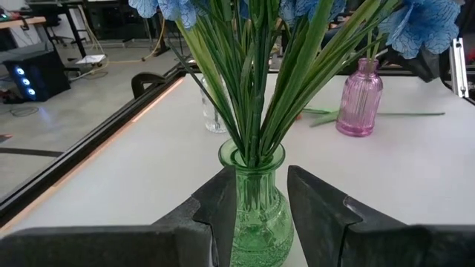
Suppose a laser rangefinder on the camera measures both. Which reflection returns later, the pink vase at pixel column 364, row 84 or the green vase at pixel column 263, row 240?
the pink vase
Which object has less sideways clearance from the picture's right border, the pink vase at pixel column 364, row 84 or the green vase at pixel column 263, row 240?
the pink vase
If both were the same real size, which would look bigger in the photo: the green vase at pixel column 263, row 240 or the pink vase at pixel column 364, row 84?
the green vase
